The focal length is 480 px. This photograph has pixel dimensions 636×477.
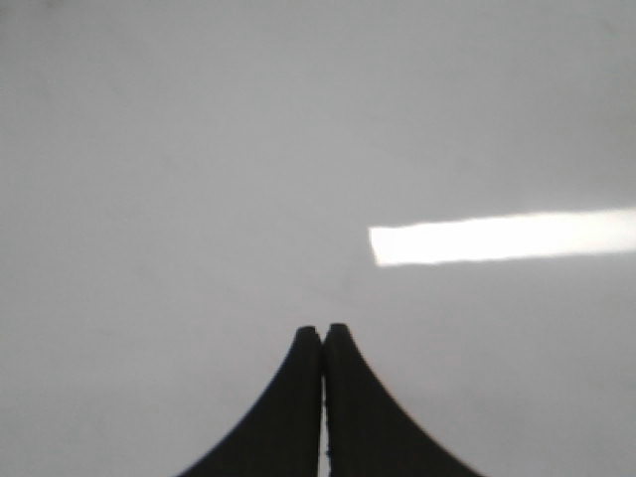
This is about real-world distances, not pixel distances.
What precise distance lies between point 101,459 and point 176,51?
25.2 cm

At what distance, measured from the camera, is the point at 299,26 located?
31.3 centimetres

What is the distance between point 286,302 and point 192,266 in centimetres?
5.8

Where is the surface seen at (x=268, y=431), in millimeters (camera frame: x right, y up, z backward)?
(-8, -30, -72)

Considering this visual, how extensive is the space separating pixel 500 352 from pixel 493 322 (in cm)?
1.2

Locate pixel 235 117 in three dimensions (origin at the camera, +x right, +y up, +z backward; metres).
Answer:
(-0.052, 0.066, -0.293)

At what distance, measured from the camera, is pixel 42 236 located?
0.945 ft

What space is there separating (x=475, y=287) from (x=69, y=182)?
247 mm

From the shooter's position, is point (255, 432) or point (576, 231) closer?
point (255, 432)

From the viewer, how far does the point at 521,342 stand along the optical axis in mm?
195

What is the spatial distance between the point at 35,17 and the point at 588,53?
0.41m

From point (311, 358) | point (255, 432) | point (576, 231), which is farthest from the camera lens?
point (576, 231)

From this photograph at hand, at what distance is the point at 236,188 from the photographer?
26.9 centimetres

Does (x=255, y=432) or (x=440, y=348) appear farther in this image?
(x=440, y=348)

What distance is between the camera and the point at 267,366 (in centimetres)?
21.7

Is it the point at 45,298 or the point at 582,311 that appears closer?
the point at 582,311

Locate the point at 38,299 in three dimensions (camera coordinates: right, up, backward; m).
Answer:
(-0.154, -0.039, -0.267)

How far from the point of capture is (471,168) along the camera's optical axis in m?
0.24

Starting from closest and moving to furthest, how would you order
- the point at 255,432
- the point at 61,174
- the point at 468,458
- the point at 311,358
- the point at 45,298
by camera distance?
1. the point at 255,432
2. the point at 311,358
3. the point at 468,458
4. the point at 45,298
5. the point at 61,174

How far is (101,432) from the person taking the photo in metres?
0.22

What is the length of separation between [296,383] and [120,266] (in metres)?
0.20

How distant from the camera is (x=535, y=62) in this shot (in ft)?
0.83

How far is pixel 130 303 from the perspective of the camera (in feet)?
0.82
